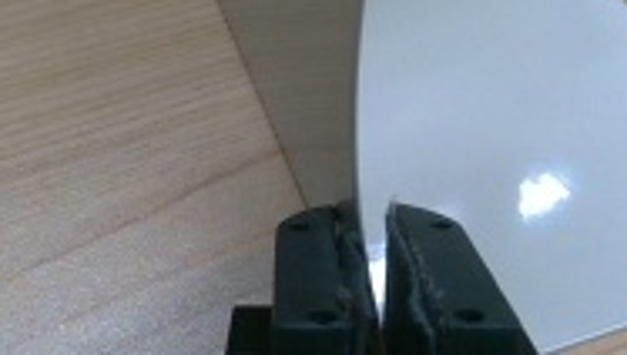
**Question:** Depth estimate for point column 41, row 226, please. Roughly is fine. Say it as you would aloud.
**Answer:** one hundred sixteen millimetres

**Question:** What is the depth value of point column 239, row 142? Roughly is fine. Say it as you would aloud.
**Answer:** one hundred thirty-one millimetres

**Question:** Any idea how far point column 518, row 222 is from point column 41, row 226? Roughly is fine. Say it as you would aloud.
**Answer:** eighty millimetres

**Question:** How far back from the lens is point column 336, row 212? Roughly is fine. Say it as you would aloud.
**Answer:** ninety-nine millimetres

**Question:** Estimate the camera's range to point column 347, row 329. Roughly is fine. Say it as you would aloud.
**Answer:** seventy-three millimetres

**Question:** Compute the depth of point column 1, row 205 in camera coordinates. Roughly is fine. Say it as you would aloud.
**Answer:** one hundred seventeen millimetres

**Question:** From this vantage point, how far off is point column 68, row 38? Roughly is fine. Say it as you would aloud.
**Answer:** one hundred forty millimetres

